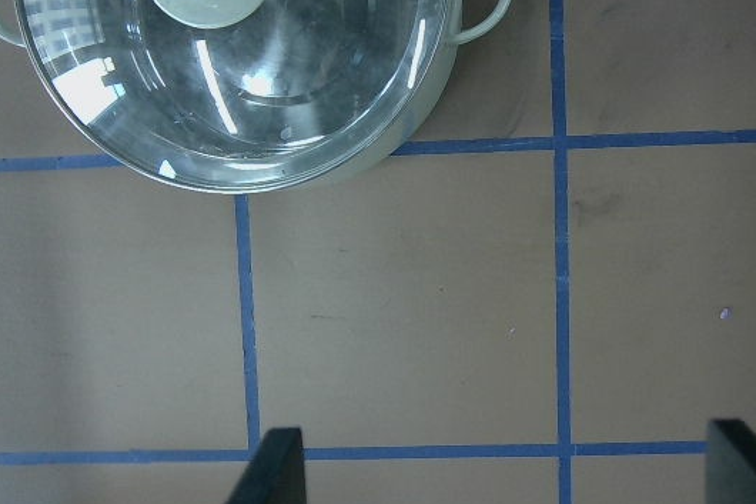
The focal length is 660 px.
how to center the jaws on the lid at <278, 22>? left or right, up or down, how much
I'd say 11.9 cm to the left and 14.0 cm up.

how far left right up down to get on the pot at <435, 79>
Move 2.2 cm to the left and 10.4 cm up.

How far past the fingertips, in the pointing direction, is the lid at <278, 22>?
Something like 26.2 cm.

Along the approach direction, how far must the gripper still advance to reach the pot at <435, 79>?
23.9 cm along the approach axis.

